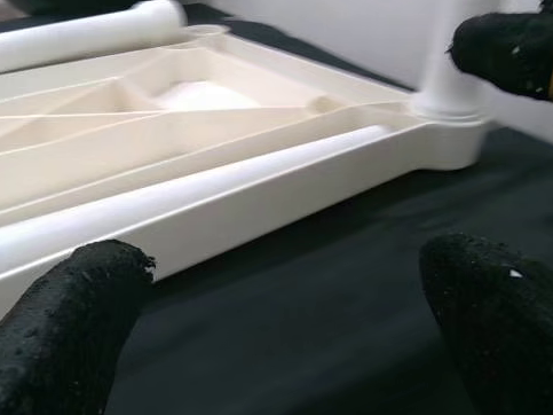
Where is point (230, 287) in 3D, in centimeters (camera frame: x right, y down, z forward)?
(-2.2, 3.9, 22.6)

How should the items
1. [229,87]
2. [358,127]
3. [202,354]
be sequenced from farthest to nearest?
[229,87], [358,127], [202,354]

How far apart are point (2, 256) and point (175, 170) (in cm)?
9.5

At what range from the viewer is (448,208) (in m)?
0.29

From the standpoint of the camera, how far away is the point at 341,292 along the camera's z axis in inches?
9.00

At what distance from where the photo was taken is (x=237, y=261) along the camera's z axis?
24.2 centimetres

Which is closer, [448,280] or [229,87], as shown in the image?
[448,280]

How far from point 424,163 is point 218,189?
6.31 inches

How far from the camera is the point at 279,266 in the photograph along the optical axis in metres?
0.24

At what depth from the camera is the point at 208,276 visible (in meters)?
0.23

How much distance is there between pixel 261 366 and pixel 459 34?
0.18m

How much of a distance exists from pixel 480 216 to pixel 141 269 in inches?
9.58

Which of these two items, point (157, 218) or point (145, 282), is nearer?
point (145, 282)

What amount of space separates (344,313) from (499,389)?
0.471 ft

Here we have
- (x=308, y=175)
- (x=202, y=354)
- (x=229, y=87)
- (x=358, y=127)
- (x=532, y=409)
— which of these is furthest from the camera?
(x=229, y=87)

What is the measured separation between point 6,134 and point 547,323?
323mm

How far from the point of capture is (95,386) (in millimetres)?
72

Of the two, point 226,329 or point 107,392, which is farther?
point 226,329

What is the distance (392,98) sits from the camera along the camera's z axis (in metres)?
0.37

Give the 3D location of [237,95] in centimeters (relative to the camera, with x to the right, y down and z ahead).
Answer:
(-3.8, -10.8, 45.1)

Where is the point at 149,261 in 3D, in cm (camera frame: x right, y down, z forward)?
(-2.8, 1.2, 10.1)

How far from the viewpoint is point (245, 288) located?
226 mm

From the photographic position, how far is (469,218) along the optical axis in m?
0.29
